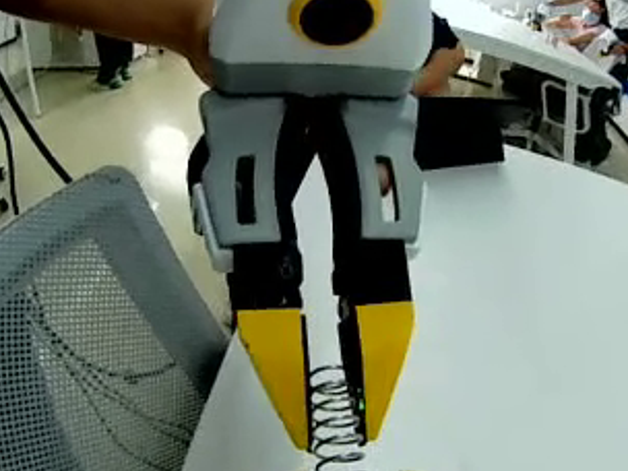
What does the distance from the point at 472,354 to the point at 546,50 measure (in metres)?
2.063

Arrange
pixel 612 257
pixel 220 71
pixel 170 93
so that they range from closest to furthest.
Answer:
1. pixel 220 71
2. pixel 612 257
3. pixel 170 93

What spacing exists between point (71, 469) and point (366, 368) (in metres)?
0.216

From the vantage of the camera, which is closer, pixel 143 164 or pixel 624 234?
pixel 624 234

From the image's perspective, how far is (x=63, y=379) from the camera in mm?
226

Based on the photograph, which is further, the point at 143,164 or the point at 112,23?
the point at 143,164

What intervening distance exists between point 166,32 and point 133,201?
4.19 inches

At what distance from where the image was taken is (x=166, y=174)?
6.494 ft

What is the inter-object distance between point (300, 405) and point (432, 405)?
0.203 metres

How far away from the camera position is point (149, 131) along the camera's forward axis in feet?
7.620

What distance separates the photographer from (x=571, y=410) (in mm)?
296

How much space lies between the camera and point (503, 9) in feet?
11.009

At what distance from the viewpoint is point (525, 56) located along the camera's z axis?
1.752m

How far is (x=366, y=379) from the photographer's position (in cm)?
13.6

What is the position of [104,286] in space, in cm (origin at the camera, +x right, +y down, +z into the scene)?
(-13.6, 3.0, 25.7)

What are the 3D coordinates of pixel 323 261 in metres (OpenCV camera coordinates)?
(0.009, 0.025, 0.418)

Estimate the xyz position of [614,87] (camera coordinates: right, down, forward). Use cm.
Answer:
(149.4, -79.5, 174.5)

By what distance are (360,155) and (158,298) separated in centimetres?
19.8

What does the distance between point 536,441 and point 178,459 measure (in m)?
0.272

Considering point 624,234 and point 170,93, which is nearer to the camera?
point 624,234

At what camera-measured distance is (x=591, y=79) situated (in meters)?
1.691

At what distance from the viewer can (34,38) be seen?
10.063ft

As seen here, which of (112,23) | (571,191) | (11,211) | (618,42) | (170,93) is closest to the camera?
(112,23)
